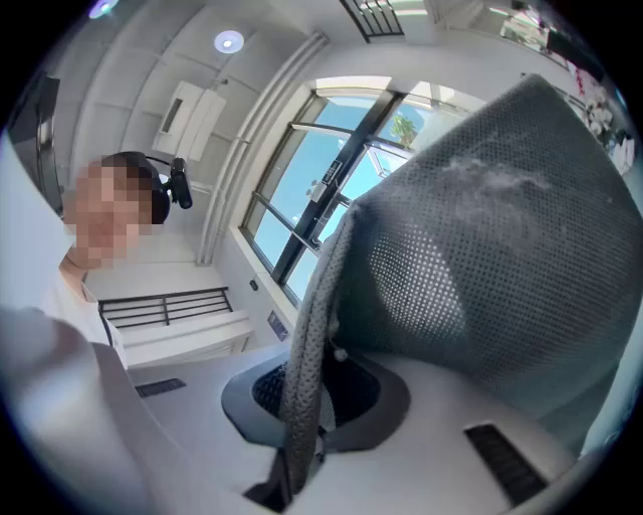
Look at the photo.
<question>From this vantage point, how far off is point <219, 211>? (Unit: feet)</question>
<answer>Approx. 7.8 feet</answer>
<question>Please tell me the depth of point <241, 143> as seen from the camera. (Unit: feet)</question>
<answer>Approx. 6.6 feet</answer>
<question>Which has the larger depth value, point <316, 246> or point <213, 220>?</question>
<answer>Point <213, 220></answer>
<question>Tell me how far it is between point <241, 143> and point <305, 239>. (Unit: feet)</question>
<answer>Approx. 6.8 feet</answer>
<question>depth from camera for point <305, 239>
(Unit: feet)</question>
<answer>Approx. 6.5 feet</answer>
